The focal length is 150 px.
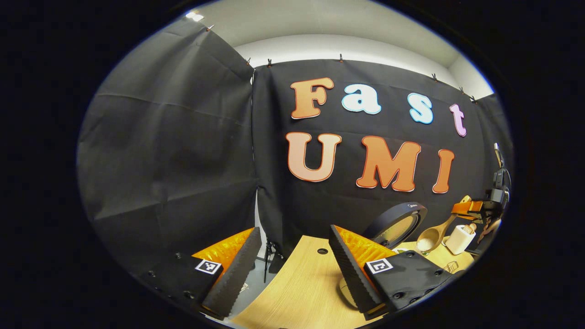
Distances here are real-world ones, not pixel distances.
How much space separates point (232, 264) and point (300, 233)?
3.383ft

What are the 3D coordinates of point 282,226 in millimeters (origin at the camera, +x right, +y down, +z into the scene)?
(-90, 531, 1054)

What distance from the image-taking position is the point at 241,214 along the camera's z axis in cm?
81.1

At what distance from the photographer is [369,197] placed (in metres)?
0.728

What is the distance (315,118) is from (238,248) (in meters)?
0.831

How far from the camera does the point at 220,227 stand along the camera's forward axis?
0.623 meters

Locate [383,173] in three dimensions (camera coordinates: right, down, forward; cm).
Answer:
(48.8, 4.5, 68.7)

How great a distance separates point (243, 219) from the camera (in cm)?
83.4

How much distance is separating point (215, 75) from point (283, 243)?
1414 mm

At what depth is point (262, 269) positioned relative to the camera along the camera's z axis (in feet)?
3.485

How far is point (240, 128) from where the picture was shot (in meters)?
0.819

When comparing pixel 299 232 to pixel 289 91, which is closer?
pixel 289 91

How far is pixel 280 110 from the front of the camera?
0.887m

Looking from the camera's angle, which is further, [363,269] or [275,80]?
[275,80]

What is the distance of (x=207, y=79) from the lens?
1.620ft

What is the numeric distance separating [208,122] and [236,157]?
291 millimetres

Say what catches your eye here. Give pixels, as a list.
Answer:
- white chopstick holder (459, 238)
- wooden spoon (434, 235)
- rice cooker (396, 225)

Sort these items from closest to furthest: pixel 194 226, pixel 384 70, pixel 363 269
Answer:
1. pixel 363 269
2. pixel 194 226
3. pixel 384 70
